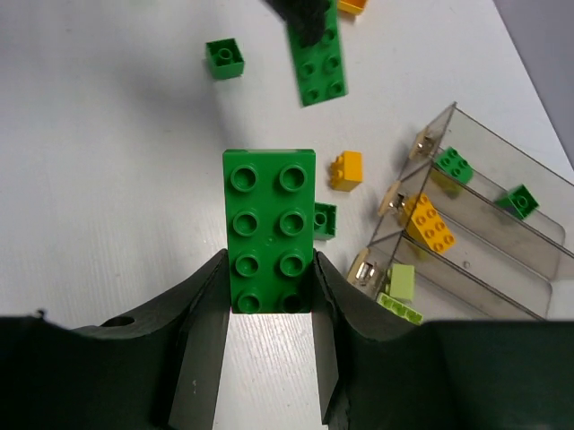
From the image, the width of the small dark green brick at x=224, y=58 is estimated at 3.6 centimeters.
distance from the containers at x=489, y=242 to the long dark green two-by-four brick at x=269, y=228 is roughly 36.0 centimeters
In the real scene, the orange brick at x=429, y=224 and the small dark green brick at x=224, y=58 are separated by 27.1 centimeters, point to point.
